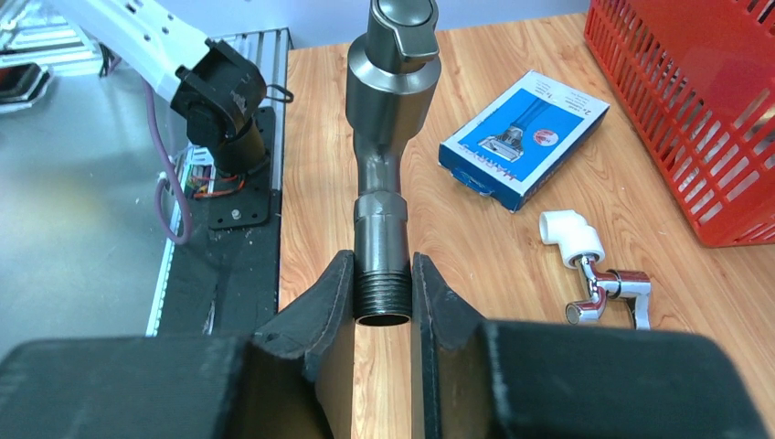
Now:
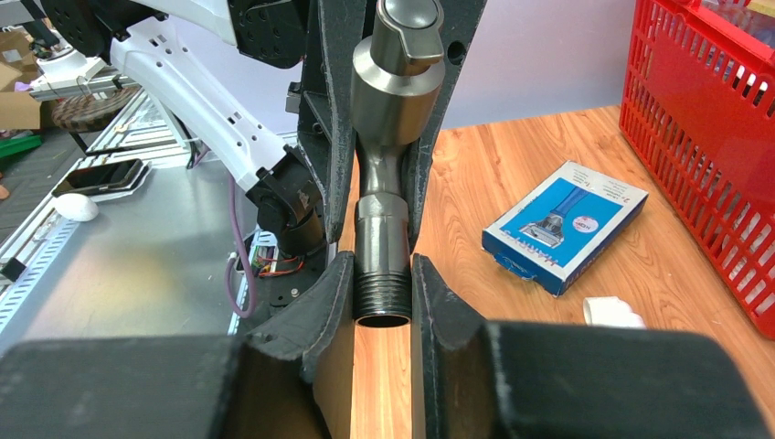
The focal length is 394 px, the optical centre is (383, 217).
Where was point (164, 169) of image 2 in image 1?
[70, 77]
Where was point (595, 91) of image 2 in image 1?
[559, 2]
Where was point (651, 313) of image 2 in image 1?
[603, 226]
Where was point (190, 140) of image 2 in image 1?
[97, 41]
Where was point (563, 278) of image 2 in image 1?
[521, 193]
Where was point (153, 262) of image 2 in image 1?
[67, 185]
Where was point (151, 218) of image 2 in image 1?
[60, 134]
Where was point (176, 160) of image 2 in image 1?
[86, 67]
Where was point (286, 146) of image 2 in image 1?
[208, 41]
